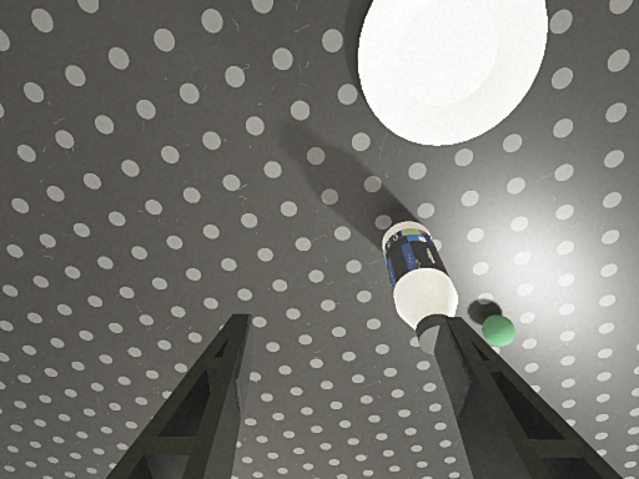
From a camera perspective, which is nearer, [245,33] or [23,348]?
[245,33]

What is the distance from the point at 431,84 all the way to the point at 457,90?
0.078 ft

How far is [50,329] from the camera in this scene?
1.608 ft

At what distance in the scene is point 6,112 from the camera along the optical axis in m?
0.35

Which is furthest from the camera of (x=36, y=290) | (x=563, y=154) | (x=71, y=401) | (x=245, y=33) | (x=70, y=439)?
(x=70, y=439)

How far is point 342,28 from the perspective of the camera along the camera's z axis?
31.5 cm

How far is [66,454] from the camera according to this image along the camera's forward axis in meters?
0.63

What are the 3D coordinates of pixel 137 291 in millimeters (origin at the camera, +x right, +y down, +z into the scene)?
(-214, 61, 456)

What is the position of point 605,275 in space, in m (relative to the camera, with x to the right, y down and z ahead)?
(0.317, 0.039, 0.428)

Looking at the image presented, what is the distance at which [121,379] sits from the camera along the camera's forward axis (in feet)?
1.75

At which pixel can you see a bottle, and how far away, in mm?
[418, 281], 315 mm

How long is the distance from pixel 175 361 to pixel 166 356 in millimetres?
13

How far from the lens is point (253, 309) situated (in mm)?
466

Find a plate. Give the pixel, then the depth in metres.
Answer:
[449, 64], 0.322 metres

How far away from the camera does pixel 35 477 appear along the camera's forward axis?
0.66m

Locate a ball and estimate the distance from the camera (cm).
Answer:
[498, 329], 43.3 cm

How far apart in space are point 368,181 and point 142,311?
314 millimetres

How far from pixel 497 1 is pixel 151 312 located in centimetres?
46.9

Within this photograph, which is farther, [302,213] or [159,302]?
[159,302]

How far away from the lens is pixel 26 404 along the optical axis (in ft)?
1.86
